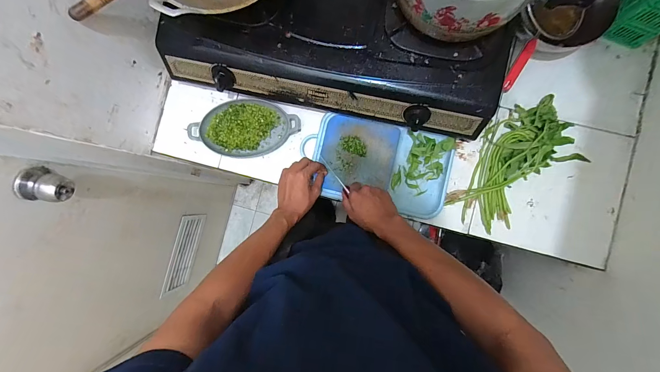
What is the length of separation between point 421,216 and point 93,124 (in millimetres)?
682

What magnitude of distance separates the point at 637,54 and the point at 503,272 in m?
0.652

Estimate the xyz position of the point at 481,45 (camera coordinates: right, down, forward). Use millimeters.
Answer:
(280, -258, 547)

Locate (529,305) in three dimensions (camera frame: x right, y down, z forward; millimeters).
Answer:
(572, 341, 850)

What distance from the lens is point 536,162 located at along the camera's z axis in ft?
2.046

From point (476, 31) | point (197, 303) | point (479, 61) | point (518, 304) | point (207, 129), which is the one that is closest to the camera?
point (197, 303)

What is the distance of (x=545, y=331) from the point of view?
79.5cm

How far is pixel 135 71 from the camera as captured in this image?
61.9 centimetres

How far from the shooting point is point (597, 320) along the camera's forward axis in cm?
66.1

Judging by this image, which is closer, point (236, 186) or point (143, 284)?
point (143, 284)

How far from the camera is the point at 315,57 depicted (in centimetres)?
58.8

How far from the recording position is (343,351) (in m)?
0.274

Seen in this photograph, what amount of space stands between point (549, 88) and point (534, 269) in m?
0.492

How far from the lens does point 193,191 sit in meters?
1.110

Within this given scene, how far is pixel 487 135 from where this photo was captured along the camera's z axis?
0.664 m

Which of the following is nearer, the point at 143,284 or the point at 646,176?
the point at 646,176

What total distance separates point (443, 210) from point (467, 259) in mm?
414

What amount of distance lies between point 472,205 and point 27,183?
0.879 metres

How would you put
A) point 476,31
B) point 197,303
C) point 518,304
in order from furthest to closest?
point 518,304 → point 476,31 → point 197,303

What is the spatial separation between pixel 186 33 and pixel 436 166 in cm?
59.8

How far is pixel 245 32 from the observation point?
58.4 cm

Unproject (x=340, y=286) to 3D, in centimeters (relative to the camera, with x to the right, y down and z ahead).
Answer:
(1.2, 11.8, 34.9)
